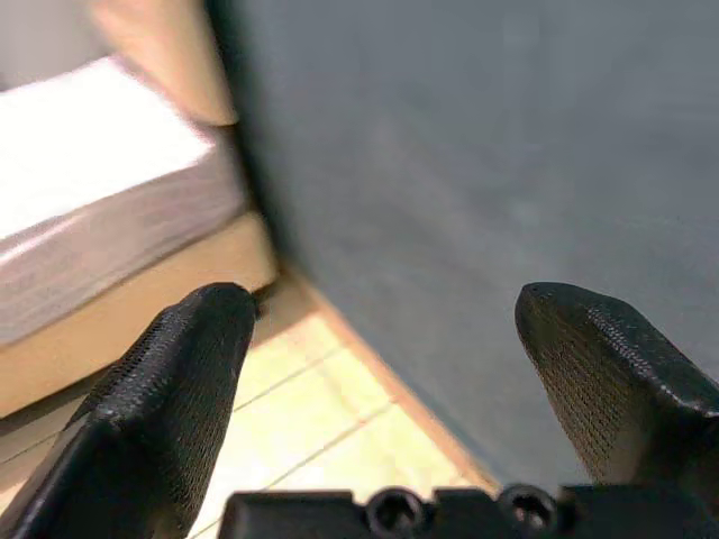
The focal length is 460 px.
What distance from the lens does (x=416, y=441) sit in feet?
2.868

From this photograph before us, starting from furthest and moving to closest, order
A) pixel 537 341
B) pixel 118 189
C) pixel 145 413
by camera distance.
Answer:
pixel 118 189 > pixel 537 341 > pixel 145 413

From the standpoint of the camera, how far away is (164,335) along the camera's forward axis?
7.1cm

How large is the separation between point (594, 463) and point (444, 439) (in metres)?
0.856

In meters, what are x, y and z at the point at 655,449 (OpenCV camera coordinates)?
(0.040, 0.025, 0.062)

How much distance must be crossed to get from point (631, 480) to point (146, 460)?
0.068 m

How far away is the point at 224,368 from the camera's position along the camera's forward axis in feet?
0.274

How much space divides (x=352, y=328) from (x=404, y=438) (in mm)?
282

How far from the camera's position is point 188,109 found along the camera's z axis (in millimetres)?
912

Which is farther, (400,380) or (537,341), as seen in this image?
(400,380)

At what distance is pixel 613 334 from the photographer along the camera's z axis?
0.071m

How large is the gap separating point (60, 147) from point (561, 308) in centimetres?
115.5

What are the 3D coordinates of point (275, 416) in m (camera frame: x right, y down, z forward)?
(-0.175, 0.311, 0.948)

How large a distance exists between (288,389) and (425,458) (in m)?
0.325

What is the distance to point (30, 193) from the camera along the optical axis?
840 millimetres

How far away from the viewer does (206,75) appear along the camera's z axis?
84.2 centimetres

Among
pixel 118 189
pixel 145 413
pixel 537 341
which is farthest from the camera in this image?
pixel 118 189

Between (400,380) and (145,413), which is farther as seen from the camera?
(400,380)

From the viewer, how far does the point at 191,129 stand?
0.953m

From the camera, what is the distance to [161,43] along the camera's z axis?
32.60 inches

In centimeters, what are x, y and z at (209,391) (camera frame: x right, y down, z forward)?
(-2.5, 2.1, 7.6)

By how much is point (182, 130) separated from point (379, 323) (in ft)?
1.891

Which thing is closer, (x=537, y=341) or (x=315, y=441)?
(x=537, y=341)
